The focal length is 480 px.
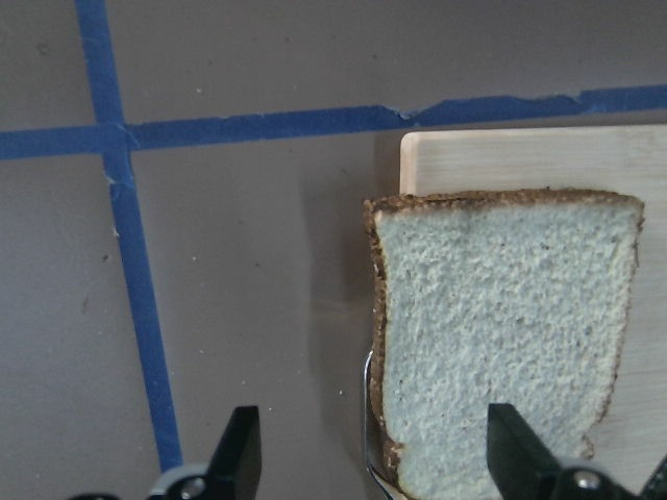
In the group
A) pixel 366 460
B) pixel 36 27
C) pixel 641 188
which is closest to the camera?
pixel 36 27

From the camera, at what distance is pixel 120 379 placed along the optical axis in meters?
0.202

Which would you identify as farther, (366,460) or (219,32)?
(366,460)

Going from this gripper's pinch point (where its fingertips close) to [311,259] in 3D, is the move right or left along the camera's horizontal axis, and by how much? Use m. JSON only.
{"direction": "left", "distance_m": 0.022}

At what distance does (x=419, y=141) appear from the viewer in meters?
0.183

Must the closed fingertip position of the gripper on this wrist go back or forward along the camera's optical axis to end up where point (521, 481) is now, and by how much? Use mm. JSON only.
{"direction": "back", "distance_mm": 39}

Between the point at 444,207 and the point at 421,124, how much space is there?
4.0 centimetres

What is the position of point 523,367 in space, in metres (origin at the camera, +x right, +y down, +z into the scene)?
(0.076, 0.048, 0.197)

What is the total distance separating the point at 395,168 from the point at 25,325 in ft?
0.526

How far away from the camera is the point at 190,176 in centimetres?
18.7

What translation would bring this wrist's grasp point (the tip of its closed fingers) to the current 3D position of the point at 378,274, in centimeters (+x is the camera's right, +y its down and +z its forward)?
(0.4, -4.9, 1.9)

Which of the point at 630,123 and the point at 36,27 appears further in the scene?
the point at 630,123

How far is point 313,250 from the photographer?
201mm

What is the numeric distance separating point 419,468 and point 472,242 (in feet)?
0.314

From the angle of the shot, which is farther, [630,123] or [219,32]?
[630,123]

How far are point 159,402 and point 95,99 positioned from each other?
4.91 inches

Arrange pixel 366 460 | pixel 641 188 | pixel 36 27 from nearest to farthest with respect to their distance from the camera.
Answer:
pixel 36 27
pixel 641 188
pixel 366 460

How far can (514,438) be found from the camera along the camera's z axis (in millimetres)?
127

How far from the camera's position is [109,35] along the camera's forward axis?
0.172 metres

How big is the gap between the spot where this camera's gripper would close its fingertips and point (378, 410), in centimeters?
3.4

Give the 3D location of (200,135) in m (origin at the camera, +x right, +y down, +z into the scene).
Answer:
(-0.051, -0.043, 0.184)

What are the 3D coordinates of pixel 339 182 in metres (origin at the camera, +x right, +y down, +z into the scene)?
(0.001, -0.027, 0.195)

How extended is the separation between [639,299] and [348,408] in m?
0.137

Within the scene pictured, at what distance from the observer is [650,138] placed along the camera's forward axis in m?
0.195

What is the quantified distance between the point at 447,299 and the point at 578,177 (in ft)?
0.243

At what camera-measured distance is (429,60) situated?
18.8cm

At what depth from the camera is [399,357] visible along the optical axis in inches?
7.32
